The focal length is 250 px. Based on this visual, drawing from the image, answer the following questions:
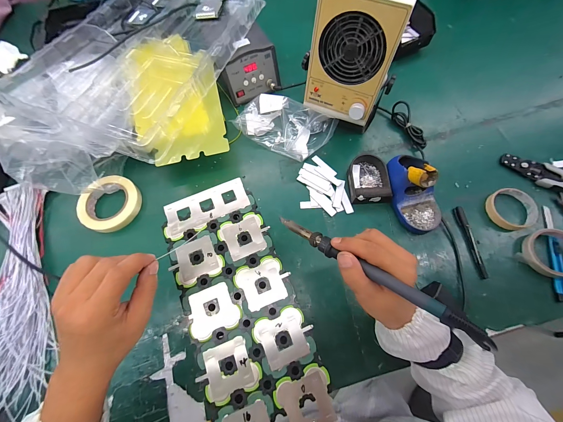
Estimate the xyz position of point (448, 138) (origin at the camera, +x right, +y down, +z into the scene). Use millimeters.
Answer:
(367, -160, 553)

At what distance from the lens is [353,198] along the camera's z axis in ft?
1.65

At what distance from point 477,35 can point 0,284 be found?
48.21 inches

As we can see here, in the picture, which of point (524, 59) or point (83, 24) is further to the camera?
point (524, 59)

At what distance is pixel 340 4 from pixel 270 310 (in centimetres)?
45.4

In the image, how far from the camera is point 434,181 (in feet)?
1.43

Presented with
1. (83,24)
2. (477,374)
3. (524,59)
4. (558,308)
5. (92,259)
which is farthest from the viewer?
(524,59)

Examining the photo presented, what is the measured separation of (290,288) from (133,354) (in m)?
0.31

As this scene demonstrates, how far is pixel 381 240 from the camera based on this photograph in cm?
27.7

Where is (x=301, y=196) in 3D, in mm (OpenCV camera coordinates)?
(41, -29, 520)

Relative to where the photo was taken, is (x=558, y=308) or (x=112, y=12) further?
(x=112, y=12)

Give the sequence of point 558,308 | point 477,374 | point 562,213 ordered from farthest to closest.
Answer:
point 562,213 → point 558,308 → point 477,374

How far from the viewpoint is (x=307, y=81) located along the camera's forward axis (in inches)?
19.52

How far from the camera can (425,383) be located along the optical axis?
1.095 ft

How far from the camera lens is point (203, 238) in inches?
13.91

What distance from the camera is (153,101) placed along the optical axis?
1.598ft

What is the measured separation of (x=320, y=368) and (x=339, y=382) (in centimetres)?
15.0

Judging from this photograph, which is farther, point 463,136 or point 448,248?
point 463,136

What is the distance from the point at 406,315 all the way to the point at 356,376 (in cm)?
18.4

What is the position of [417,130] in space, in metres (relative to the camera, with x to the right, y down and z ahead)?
(0.298, -0.177, 0.552)

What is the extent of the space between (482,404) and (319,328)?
0.731 feet

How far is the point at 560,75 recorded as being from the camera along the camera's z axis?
59.1 centimetres

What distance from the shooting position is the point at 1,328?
1.387 feet
